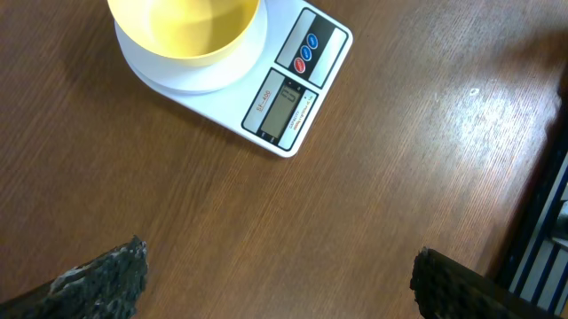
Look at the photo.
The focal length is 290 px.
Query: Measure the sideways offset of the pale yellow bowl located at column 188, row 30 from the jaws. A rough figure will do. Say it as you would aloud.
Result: Eighty-eight millimetres left
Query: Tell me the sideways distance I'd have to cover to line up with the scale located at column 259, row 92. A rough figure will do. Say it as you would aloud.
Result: Twenty-four millimetres left
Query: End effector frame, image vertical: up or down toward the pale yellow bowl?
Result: Up
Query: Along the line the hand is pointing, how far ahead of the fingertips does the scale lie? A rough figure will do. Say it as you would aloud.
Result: Two hundred fourteen millimetres
